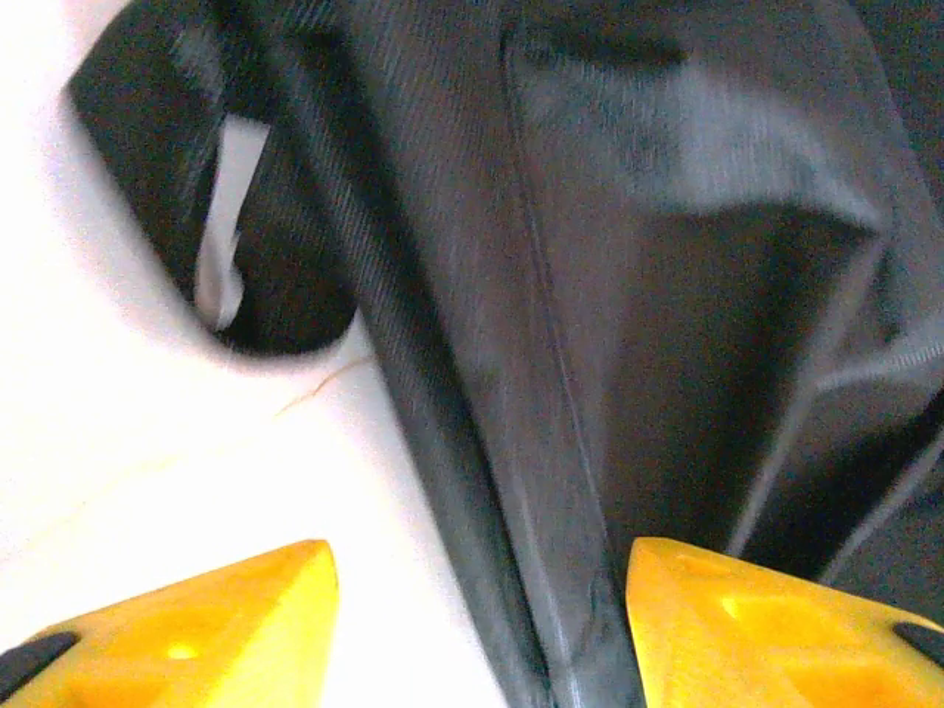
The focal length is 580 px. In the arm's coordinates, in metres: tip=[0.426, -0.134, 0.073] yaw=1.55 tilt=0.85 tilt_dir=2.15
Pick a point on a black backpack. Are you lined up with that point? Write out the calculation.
Black backpack: pixel (630, 235)
Spot straight below the gripper: (321, 497)
Error right in the image ≈ 0.069 m
Error up in the image ≈ 0.062 m
Image right, in the arm's axes = (cos(yaw), sin(yaw)) = (cos(1.55), sin(1.55)) = (0.021, 1.000)
Image up, in the arm's axes = (-sin(yaw), cos(yaw)) = (-1.000, 0.021)
Move = error right × image right + error up × image up = 0.069 × (0.021, 1.000) + 0.062 × (-1.000, 0.021) = (-0.061, 0.070) m
Target = tip + move = (0.426, -0.134) + (-0.061, 0.070) = (0.365, -0.064) m
Distance to move = √((-0.061)² + 0.070²) = 0.093 m
Lined up (within 0.02 m)? 0.093 ≥ 0.02, so no
